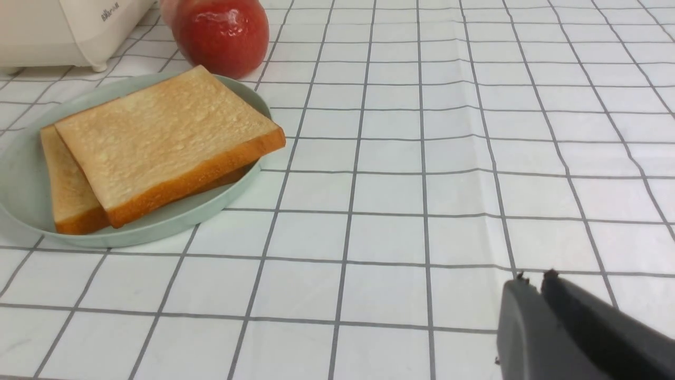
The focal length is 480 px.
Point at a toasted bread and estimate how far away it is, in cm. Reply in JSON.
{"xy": [157, 136], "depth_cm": 31.1}
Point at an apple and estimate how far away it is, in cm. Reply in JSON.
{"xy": [221, 34], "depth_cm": 38.7}
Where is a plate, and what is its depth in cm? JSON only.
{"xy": [21, 211], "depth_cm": 30.6}
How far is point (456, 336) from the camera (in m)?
0.234
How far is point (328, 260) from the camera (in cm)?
27.6
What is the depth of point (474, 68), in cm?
41.9
